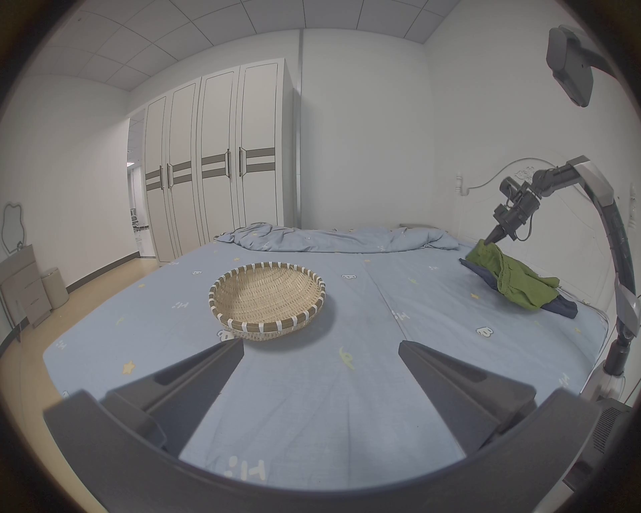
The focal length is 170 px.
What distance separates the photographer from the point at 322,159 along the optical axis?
1674mm

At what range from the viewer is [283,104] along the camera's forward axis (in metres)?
1.102

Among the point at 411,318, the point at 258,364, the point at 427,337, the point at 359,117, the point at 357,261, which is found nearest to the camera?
the point at 258,364

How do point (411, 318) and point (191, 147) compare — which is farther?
point (191, 147)

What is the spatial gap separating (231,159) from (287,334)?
1445 millimetres

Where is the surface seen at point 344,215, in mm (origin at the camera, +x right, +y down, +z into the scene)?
(252, -447, 1868)

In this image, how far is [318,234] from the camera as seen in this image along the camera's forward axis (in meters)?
0.997

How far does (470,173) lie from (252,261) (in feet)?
5.644

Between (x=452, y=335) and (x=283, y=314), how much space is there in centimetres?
41.0

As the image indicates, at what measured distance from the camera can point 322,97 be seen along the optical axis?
4.687 ft

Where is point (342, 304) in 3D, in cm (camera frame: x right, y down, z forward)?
(5.6, 12.8, 45.5)

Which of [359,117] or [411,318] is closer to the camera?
[411,318]

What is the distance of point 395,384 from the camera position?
0.231 metres

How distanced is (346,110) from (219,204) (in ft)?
5.198

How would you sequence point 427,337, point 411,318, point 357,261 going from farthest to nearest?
1. point 357,261
2. point 411,318
3. point 427,337

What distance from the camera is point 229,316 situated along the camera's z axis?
0.363 m

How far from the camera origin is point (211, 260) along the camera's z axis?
75.6cm

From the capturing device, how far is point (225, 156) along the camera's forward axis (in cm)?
118.9

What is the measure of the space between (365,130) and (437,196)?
3.524ft

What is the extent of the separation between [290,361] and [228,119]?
1697 millimetres

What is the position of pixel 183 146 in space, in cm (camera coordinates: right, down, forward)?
(-124.6, -99.0, 112.8)

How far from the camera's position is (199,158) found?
1.179 m

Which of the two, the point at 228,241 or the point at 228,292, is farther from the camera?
the point at 228,241
